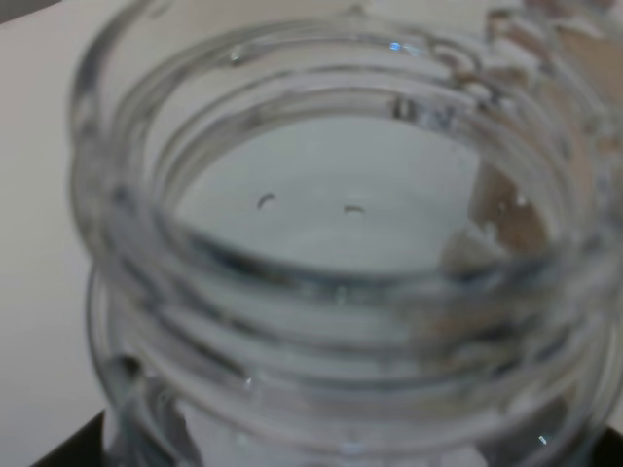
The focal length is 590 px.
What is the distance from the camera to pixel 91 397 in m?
0.183

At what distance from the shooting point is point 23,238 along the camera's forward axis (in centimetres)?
21.7

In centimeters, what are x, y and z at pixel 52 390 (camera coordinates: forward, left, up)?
(18.4, 8.0, -5.0)

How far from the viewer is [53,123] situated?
250 mm

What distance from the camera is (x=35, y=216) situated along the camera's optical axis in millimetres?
223

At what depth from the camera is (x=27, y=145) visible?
243mm

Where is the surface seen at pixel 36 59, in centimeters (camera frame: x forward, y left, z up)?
(27.3, 12.5, 7.7)

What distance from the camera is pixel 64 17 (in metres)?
0.291

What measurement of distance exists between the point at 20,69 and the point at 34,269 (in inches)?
4.36

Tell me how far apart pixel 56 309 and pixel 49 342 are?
1.2cm

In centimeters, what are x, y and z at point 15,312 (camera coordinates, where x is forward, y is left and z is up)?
(20.0, 9.9, -2.8)

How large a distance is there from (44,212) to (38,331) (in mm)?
49

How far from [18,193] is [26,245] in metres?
0.026

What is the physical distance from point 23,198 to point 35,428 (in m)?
0.091

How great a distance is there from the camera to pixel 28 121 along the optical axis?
0.251 m

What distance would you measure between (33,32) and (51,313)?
6.13 inches

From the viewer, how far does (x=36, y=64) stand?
272 millimetres

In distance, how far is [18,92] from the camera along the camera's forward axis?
261mm
